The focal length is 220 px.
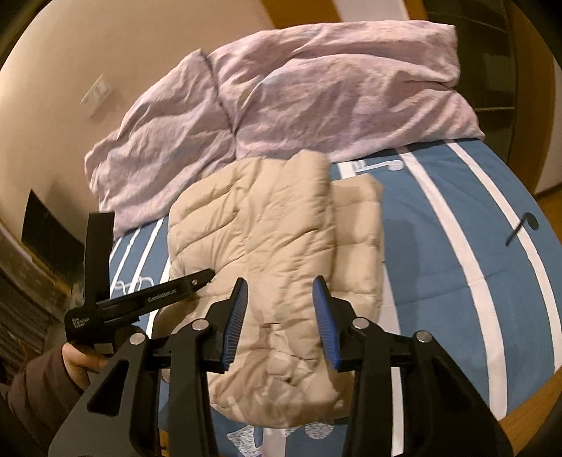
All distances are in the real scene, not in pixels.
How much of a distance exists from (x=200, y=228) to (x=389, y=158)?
371 mm

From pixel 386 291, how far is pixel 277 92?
1.274 ft

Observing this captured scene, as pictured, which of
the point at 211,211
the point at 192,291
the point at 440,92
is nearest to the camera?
the point at 192,291

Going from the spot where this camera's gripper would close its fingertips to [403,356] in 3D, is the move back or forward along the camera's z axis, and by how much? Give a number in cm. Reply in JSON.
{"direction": "back", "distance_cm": 6.9}

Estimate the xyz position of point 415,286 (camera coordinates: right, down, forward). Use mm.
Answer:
(171, 74, 227)

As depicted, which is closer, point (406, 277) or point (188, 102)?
point (406, 277)

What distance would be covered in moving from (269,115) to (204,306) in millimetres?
373

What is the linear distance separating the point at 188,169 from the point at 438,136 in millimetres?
602

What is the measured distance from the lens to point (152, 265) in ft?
1.535

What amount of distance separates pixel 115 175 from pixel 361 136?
0.709 metres

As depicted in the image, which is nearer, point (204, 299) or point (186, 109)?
point (204, 299)

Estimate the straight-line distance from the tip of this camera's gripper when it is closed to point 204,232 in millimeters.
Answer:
141

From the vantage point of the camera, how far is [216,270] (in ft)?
0.742

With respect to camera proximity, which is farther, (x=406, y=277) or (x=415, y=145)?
(x=415, y=145)

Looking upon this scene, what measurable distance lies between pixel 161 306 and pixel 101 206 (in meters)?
0.757

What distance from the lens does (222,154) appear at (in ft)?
1.652

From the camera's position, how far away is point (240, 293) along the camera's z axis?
0.338ft

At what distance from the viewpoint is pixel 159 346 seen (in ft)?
0.215

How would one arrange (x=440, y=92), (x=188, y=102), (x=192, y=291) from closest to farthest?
1. (x=192, y=291)
2. (x=440, y=92)
3. (x=188, y=102)

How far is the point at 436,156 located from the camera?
1.100 feet

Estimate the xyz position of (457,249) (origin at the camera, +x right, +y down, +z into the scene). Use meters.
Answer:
(0.247, 0.029, 0.225)

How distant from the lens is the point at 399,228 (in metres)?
0.285

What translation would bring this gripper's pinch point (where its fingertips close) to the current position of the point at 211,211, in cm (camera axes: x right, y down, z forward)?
(-7.9, -5.6, 10.8)

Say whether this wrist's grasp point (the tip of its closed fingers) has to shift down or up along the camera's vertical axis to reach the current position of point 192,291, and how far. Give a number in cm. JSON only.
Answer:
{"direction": "down", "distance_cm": 2.3}

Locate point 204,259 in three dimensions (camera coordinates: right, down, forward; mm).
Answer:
(-87, 36, 235)

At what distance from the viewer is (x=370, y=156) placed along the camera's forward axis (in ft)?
1.326

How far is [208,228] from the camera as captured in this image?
0.234 meters
